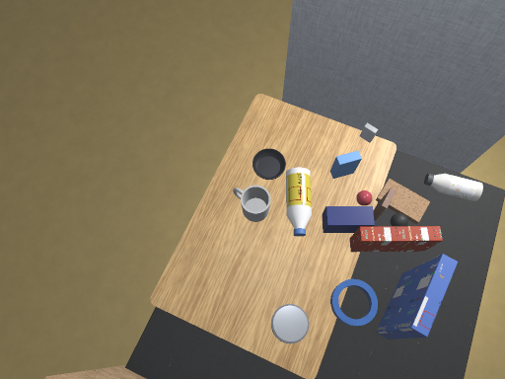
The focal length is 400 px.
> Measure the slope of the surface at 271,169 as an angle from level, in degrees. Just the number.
0
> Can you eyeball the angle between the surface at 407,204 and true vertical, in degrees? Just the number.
90
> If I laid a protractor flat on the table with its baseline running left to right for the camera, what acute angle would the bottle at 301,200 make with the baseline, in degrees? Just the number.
89
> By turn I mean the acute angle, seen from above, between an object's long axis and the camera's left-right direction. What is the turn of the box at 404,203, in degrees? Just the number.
34
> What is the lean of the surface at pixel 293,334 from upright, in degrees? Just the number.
90
